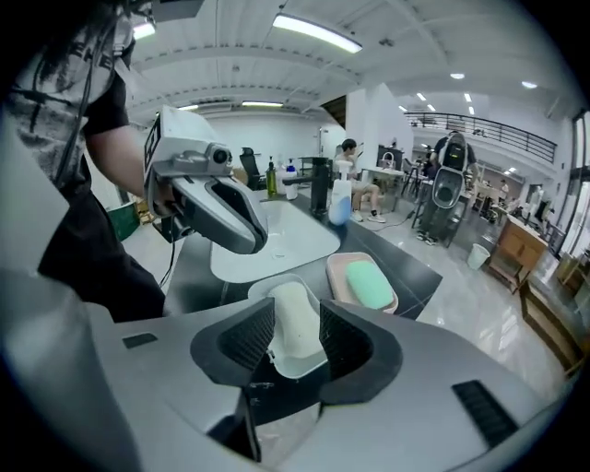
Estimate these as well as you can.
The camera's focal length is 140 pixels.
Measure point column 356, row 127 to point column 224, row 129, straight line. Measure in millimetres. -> 4347 mm
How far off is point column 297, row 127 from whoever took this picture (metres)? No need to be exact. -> 4.88 m
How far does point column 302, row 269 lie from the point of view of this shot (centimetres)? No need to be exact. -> 25 cm
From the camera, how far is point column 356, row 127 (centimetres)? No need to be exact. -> 275 cm
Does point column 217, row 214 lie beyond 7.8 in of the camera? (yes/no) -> no
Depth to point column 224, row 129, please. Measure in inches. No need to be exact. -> 158 in
